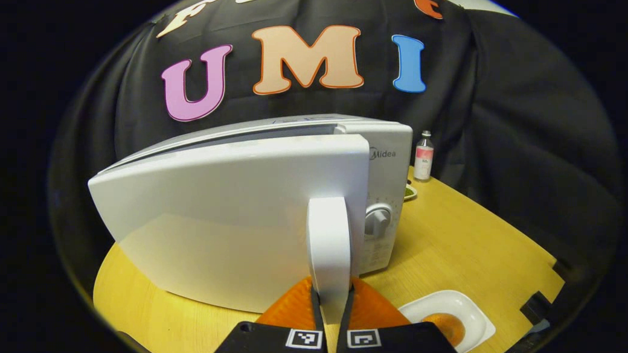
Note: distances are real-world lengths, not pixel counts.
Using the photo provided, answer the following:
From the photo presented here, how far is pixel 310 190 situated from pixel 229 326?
0.270 m

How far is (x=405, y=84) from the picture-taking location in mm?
599

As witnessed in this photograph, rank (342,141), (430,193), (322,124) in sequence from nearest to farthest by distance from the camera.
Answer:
(342,141)
(322,124)
(430,193)

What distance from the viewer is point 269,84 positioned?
556 millimetres

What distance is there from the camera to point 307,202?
4.56 inches

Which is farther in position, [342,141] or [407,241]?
[407,241]

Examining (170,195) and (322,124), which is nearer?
(170,195)

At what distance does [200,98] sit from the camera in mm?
549

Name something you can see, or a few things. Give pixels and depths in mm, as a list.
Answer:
- white microwave oven [381, 174]: 190 mm
- yellow wooden table [481, 253]: 254 mm
- pink label [424, 154]: 547 mm

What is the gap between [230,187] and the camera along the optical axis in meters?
0.112

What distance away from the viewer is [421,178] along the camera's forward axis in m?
0.581

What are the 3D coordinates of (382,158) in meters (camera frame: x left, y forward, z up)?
(-0.067, 0.182, 0.021)

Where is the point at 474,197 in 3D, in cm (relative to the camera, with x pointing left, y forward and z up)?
(-85.1, 76.6, -10.3)

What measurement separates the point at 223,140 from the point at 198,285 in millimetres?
188

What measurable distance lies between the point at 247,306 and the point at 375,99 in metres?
0.732

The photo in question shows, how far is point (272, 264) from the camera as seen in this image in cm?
13.9

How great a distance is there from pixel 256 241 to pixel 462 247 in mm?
398

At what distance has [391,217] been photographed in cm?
21.5
